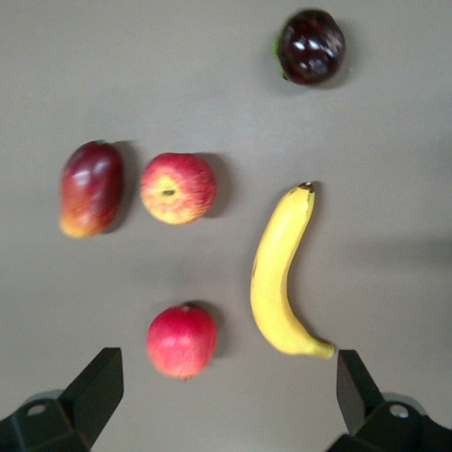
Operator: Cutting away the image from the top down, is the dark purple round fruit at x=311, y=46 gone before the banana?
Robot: yes
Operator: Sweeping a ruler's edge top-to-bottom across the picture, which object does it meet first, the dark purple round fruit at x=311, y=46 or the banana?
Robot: the dark purple round fruit
